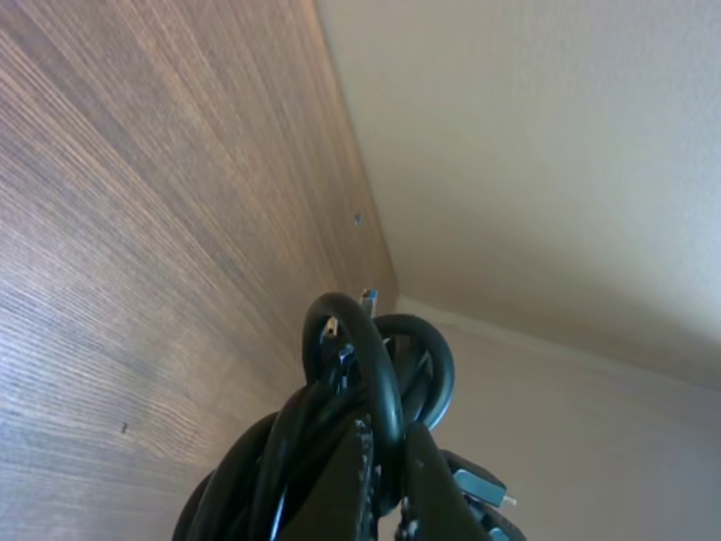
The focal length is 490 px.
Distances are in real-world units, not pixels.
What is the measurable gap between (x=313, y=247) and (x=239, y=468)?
464 mm

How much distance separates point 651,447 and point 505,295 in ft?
1.14

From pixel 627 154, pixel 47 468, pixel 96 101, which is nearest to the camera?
pixel 96 101

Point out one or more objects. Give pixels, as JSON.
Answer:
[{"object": "cables", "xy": [359, 374]}]

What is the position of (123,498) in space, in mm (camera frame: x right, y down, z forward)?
(-175, 169, 370)

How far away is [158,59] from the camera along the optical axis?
29.4cm

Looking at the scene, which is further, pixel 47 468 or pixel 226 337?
pixel 226 337

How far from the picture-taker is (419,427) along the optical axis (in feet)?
0.28

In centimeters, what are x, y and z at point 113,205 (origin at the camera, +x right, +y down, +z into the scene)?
(-14.4, -3.8, 29.3)

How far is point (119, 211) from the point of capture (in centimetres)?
29.9

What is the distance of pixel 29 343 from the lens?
10.54 inches

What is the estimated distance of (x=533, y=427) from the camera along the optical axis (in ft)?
2.70

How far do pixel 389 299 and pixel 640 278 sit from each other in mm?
436

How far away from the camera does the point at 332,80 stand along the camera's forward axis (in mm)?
493

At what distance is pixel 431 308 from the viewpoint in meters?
0.95

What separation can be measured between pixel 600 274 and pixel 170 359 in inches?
21.25

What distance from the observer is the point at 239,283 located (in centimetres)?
43.7

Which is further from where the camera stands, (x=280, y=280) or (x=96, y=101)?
(x=280, y=280)
